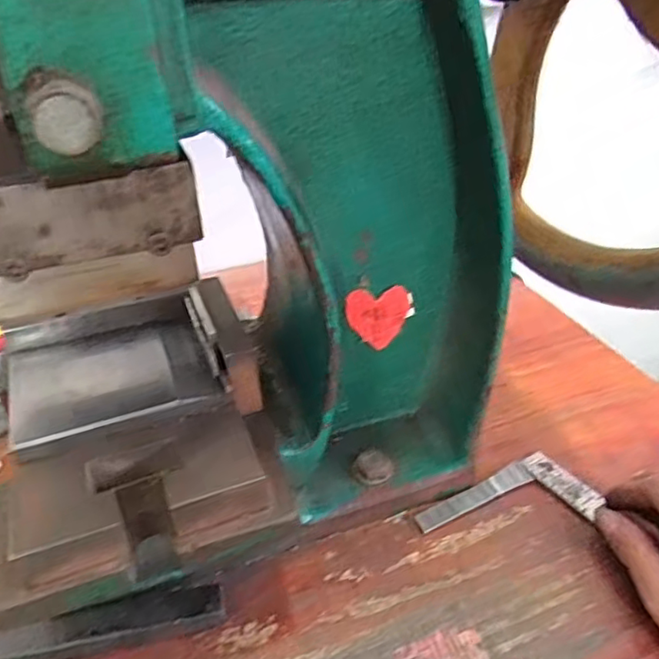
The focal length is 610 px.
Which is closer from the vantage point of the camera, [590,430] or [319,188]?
[319,188]

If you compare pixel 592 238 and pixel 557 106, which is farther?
pixel 557 106

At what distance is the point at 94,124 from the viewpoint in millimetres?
164

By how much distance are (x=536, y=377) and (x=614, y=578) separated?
6.95 inches

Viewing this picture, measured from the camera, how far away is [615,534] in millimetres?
331

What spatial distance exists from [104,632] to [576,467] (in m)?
0.30

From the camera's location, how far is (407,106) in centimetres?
30.0

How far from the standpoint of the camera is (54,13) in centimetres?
16.3

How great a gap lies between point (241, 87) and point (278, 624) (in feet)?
0.86

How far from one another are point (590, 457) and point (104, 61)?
1.223ft

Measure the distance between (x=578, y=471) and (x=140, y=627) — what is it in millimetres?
284

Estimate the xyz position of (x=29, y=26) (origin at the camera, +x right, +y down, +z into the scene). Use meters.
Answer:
(-0.077, -0.078, 0.162)

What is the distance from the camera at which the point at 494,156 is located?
0.941 feet

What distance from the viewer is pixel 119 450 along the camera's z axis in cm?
28.5

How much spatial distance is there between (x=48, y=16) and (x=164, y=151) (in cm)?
4.4

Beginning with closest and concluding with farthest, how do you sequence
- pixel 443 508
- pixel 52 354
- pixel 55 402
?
pixel 55 402 < pixel 52 354 < pixel 443 508

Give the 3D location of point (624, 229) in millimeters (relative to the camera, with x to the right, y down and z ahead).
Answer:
(164, -56, 334)

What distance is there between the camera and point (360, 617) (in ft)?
1.04

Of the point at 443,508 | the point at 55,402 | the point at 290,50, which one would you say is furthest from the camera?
the point at 443,508

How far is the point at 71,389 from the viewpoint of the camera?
0.30m

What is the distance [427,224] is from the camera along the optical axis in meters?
0.34

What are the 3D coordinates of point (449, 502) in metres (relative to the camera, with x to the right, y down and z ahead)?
(0.075, 0.107, 0.374)
